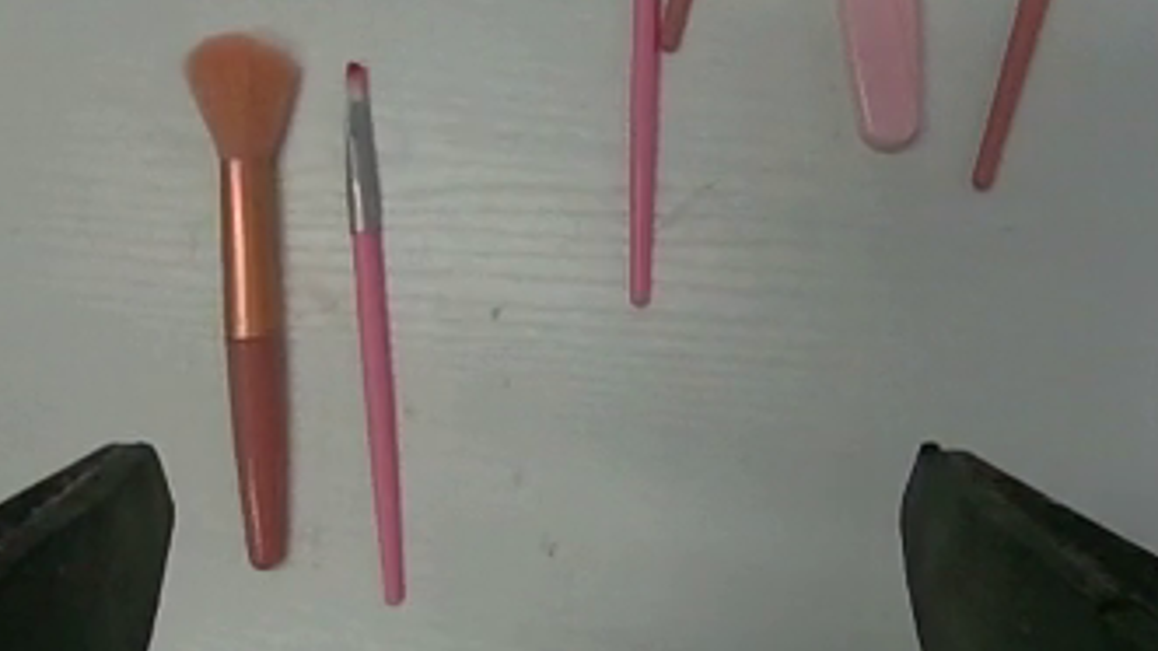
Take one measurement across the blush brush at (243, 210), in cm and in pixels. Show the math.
Physical size ≈ 10.8 cm
Opposite edges: (243, 36), (243, 526)
Size in pixels = 526 - 36 = 490 px
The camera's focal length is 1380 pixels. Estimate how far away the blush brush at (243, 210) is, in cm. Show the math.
Distance = focal length · physical size / size in pixels = 1380 · 10.8 / 490 = 30.4 cm
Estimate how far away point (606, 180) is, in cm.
29.8
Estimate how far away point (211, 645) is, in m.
0.303
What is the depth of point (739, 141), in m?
0.294
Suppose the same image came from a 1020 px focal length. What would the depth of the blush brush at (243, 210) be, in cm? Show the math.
Distance = focal length · physical size / size in pixels = 1020 · 10.8 / 490 = 22.5 cm
